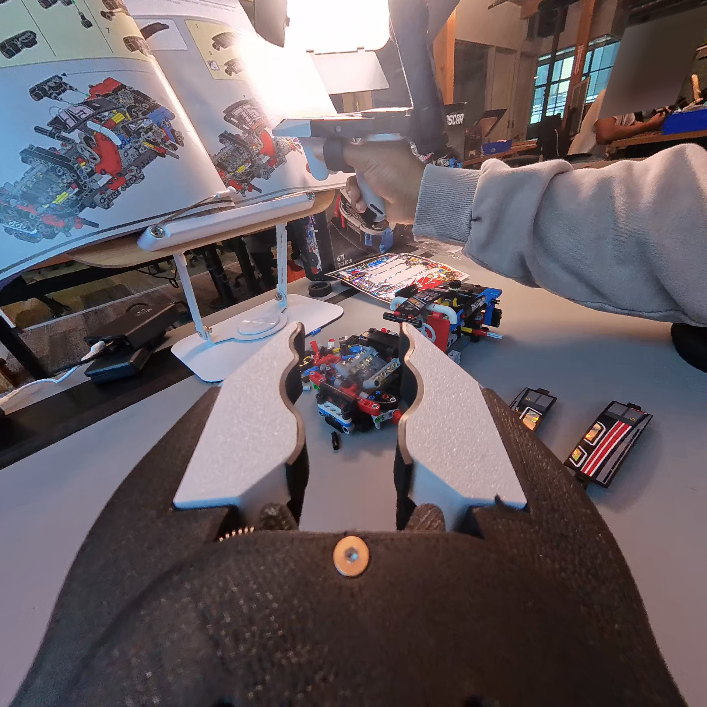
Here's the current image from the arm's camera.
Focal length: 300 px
closest between pixel x=527, y=407 and pixel x=448, y=42: pixel x=527, y=407
distance from camera to the half-built car chassis seen at x=355, y=386: 264 mm
pixel x=312, y=184 depth from viewpoint: 396 mm
